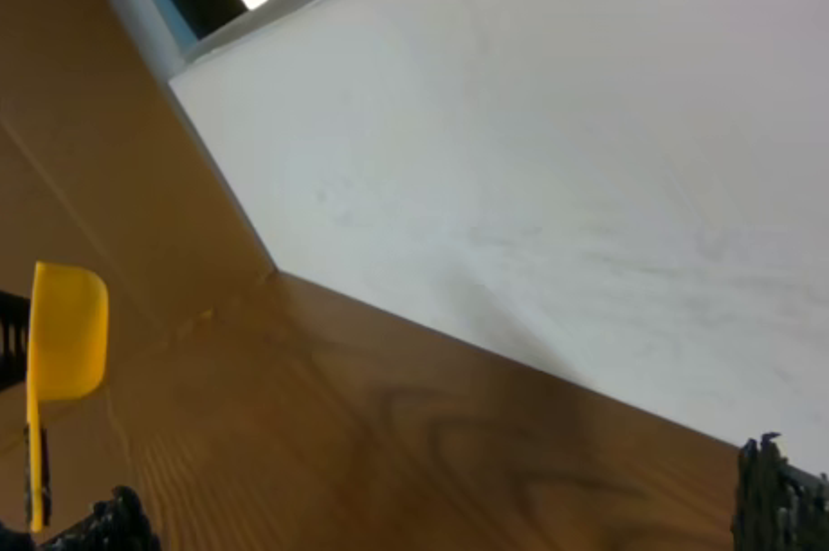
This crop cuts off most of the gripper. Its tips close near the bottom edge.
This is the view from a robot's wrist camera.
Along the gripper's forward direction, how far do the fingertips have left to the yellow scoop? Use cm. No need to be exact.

Approx. 17 cm.

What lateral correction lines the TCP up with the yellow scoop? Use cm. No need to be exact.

16 cm left or so.

